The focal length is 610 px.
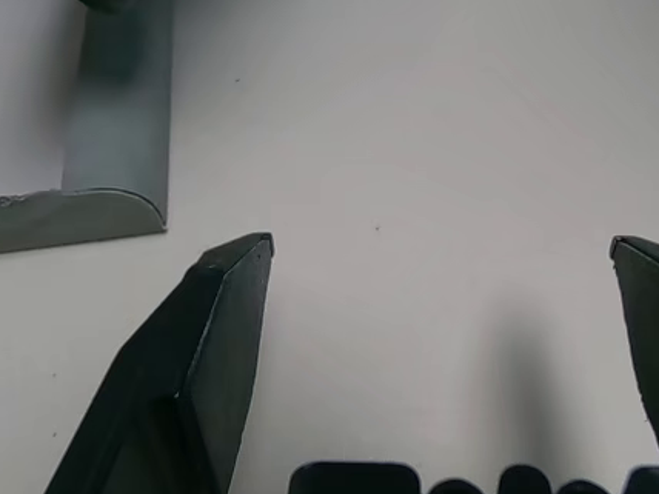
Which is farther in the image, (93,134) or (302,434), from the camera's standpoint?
(93,134)

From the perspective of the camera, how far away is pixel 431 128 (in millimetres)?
200

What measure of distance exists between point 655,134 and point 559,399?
99mm

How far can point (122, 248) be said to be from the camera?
0.187 meters

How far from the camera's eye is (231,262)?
108 millimetres

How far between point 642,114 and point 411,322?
0.110m

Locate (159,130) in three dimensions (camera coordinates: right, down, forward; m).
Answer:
(-0.054, -0.037, 0.198)

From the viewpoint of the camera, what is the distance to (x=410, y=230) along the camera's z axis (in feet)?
0.596

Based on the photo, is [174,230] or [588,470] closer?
[588,470]

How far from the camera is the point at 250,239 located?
0.403ft

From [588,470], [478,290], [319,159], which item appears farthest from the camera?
[319,159]

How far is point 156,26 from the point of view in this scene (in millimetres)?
216

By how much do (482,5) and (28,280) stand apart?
0.602 feet

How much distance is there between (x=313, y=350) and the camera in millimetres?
166

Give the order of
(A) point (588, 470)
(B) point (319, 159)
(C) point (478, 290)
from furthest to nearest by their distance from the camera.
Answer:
(B) point (319, 159) → (C) point (478, 290) → (A) point (588, 470)

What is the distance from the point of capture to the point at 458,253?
0.579 feet

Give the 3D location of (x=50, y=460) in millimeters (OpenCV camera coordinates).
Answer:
(-68, 52, 159)

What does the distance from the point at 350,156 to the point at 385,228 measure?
0.030 m

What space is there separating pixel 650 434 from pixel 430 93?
126mm

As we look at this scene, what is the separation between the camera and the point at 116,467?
7.1cm

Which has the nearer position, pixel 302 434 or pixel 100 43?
pixel 302 434

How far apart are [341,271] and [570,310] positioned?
0.216 feet

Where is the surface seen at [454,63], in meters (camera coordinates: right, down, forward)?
(0.045, -0.066, 0.213)
